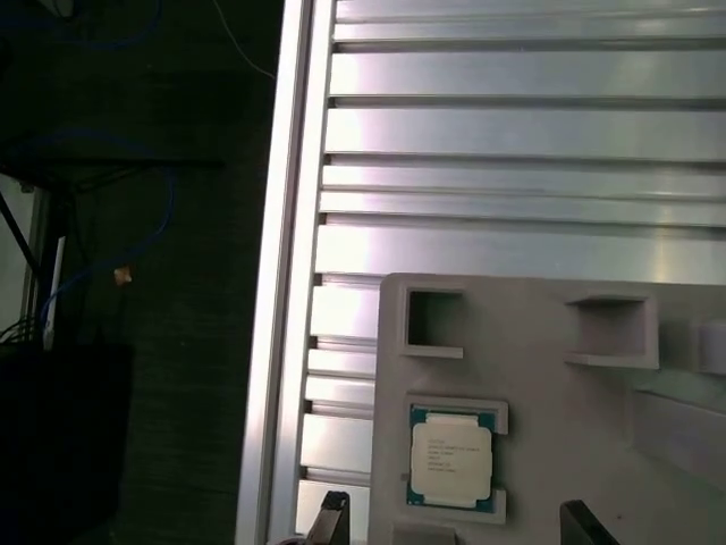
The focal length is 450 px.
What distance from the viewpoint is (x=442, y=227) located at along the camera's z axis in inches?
11.00

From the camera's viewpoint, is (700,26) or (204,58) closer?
(700,26)

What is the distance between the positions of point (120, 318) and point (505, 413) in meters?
1.17

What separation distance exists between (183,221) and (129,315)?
280 mm

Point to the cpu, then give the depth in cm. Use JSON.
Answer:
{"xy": [450, 458], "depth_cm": 24.4}

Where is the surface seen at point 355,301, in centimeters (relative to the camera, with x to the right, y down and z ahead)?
(-0.4, 1.4, 27.8)

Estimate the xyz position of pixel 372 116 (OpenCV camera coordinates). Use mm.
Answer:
(6, -105, 290)

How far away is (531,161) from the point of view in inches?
10.88

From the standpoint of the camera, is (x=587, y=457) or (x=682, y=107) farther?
(x=682, y=107)

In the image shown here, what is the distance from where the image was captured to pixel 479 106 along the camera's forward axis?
284mm

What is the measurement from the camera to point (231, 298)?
114.8 cm

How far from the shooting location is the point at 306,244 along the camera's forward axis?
285mm

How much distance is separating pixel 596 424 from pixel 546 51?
0.23 metres

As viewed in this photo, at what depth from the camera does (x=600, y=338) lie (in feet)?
0.83

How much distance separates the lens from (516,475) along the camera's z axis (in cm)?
25.1

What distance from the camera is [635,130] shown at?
10.64 inches

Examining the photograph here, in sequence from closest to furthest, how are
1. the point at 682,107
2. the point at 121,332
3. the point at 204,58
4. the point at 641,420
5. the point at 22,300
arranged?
the point at 641,420 → the point at 682,107 → the point at 22,300 → the point at 121,332 → the point at 204,58

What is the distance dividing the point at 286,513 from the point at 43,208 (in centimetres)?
115.9
